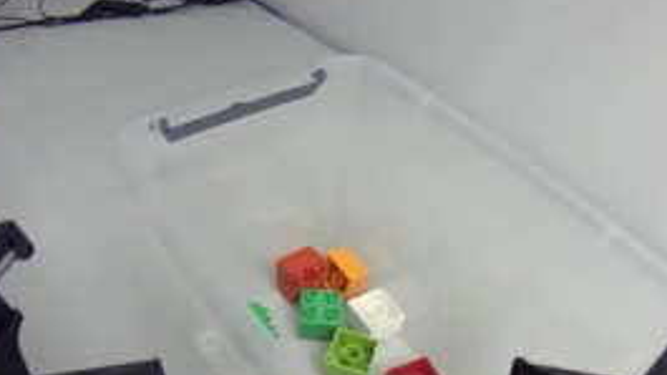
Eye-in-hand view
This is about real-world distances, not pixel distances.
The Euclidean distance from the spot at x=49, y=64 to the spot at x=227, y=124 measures 52.7 centimeters.
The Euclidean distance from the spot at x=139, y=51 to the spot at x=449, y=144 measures 57.1 centimeters.
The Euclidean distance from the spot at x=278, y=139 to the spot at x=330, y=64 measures 6.2 centimeters.
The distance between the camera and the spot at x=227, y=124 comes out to 35.2 centimeters.
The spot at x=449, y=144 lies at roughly 34.2 centimeters from the camera.
